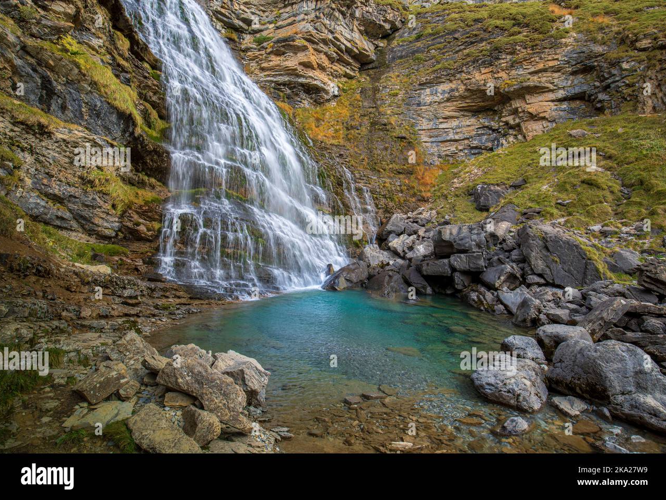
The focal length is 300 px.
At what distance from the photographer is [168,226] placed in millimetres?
13228

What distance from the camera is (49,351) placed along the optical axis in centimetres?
478

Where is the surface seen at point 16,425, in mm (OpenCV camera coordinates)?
(-3259, 1808, 3116)

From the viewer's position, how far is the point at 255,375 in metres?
4.88

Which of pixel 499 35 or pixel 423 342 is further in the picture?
pixel 499 35

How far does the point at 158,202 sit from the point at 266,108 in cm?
1682

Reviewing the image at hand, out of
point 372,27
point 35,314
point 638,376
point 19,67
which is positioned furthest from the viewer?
point 372,27

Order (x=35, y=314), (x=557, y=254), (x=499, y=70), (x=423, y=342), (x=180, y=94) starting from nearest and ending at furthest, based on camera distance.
(x=35, y=314) → (x=423, y=342) → (x=557, y=254) → (x=180, y=94) → (x=499, y=70)

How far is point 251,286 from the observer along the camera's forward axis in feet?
46.4

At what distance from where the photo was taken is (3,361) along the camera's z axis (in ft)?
13.8

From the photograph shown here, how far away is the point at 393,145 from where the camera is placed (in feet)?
107

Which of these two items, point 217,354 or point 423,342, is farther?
point 423,342

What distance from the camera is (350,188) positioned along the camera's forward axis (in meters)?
28.0

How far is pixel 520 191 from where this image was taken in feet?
72.9

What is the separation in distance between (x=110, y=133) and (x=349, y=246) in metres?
15.5

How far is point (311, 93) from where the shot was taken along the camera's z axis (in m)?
34.4

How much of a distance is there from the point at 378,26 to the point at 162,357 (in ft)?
158

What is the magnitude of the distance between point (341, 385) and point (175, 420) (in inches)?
118

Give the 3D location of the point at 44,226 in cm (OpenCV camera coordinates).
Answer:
(-925, -76, 967)

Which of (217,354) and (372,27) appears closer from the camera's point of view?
(217,354)

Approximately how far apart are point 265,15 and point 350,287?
37.5 meters

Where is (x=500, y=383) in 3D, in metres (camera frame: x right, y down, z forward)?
(2.90, 2.30, 5.19)
